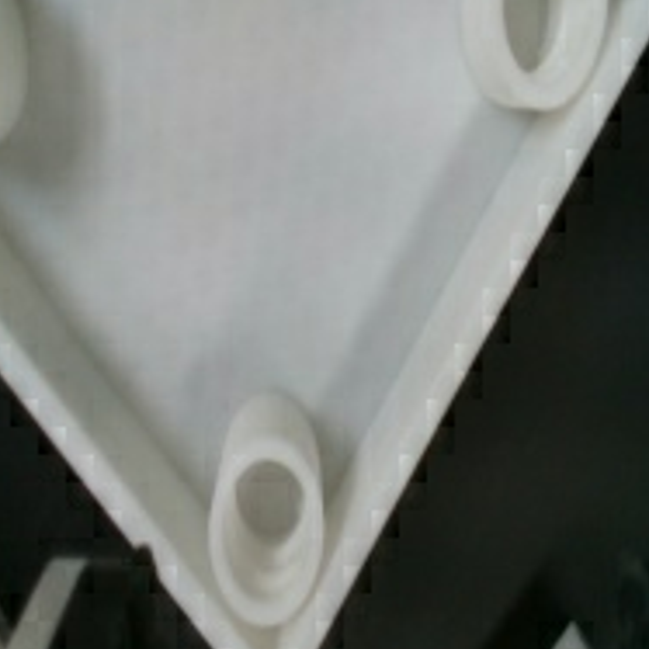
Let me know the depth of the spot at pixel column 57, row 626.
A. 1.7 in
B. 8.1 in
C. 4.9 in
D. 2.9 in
D. 2.9 in

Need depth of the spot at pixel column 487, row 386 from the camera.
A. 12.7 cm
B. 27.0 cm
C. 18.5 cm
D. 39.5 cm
C. 18.5 cm

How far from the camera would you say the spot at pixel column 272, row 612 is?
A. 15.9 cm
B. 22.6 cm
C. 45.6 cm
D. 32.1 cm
A. 15.9 cm

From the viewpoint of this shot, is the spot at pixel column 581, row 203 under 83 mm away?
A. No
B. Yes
A. No

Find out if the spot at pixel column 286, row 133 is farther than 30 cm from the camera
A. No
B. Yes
A. No

